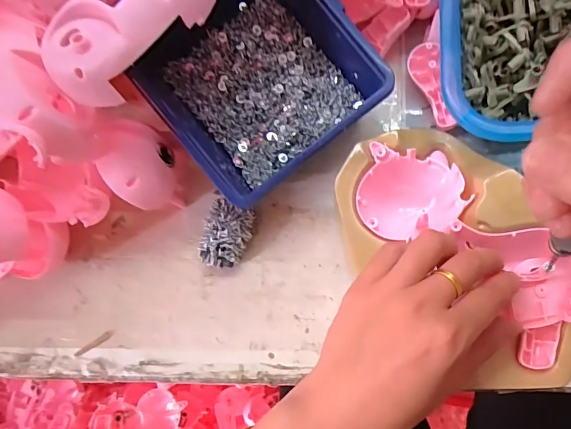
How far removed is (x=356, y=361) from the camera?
20.8 cm

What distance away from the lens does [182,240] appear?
0.352 metres

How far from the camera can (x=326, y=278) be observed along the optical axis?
1.043 feet

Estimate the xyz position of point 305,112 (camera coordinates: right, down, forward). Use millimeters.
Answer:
(19, -79, 338)

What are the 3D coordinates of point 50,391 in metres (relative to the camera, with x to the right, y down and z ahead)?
(-0.380, 0.296, 0.736)

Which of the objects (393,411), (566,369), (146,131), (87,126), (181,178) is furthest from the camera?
(181,178)

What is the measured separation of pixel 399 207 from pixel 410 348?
11.6 cm

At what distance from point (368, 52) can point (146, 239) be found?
226mm

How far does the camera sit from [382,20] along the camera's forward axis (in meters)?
0.333

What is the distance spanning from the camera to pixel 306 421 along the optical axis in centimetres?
20.6

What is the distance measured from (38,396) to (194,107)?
0.639m

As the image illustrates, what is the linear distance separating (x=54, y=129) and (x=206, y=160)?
0.083 metres

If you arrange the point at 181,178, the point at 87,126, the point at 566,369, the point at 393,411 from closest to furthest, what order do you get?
1. the point at 393,411
2. the point at 566,369
3. the point at 87,126
4. the point at 181,178

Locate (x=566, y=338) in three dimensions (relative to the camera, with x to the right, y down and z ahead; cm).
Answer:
(17.9, 7.9, 23.2)

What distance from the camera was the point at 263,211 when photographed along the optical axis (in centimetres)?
34.3

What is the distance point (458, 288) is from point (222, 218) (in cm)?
18.2

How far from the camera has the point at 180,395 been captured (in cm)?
69.6

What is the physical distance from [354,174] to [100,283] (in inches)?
8.84

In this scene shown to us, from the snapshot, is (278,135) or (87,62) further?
(278,135)

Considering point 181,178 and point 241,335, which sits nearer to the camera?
point 241,335

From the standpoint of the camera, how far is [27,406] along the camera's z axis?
0.740 m

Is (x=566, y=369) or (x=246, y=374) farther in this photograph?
(x=246, y=374)

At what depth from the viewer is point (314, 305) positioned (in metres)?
0.317
